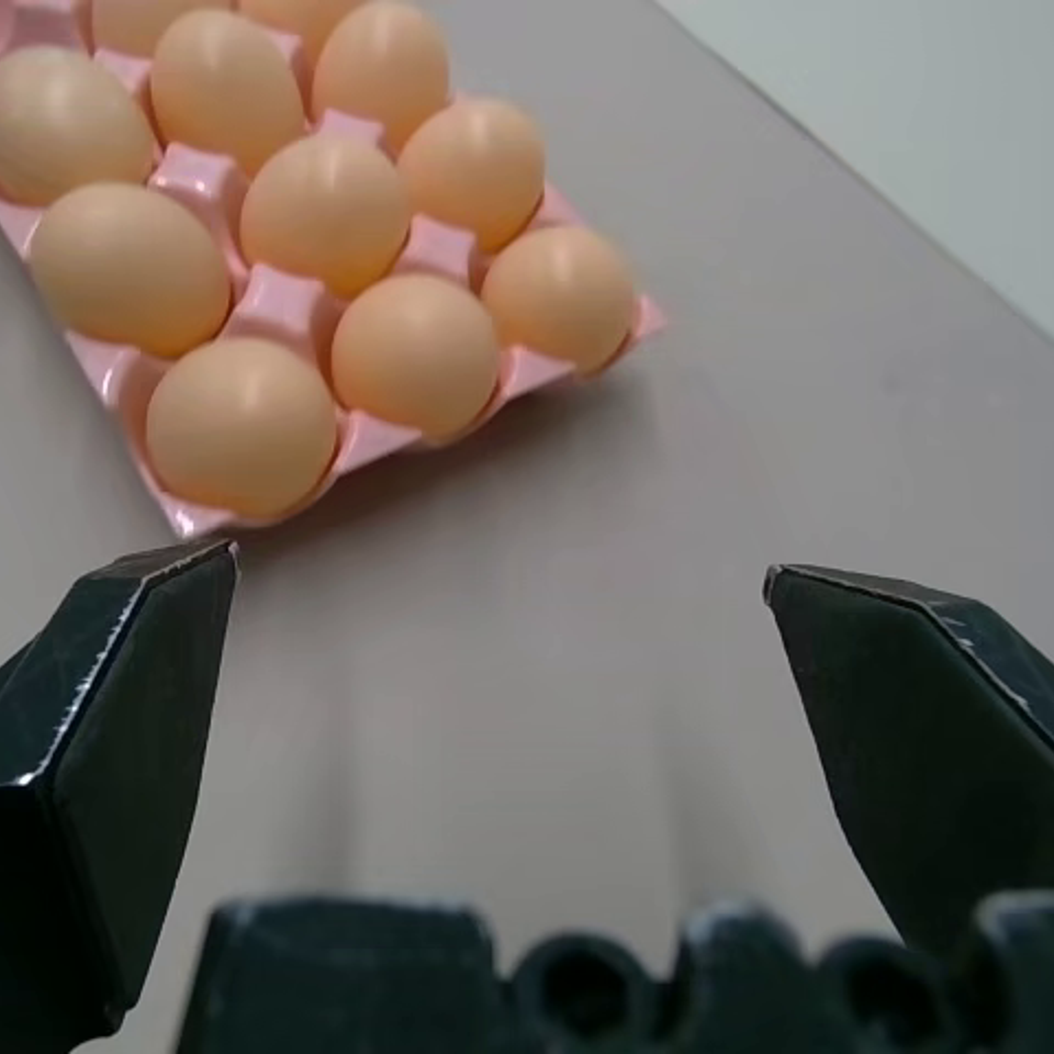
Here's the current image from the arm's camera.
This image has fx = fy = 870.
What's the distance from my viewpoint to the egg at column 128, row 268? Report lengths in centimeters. 18.9 cm
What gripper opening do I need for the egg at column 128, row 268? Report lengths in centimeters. 4.4 cm
